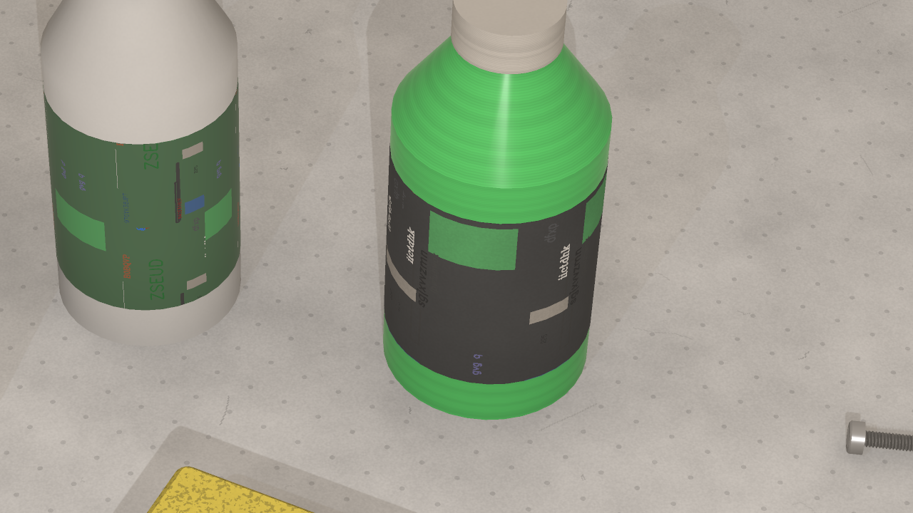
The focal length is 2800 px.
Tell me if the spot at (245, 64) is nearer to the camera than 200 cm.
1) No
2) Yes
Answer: 2) Yes
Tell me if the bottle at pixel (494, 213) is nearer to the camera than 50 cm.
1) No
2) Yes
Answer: 1) No
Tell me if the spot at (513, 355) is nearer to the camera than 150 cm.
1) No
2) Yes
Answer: 2) Yes
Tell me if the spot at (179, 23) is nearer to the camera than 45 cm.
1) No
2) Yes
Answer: 1) No
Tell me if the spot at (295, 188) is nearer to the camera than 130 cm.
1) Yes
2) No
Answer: 1) Yes
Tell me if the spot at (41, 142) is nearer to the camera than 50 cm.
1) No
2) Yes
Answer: 1) No
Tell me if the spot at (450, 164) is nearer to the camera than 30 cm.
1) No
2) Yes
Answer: 1) No
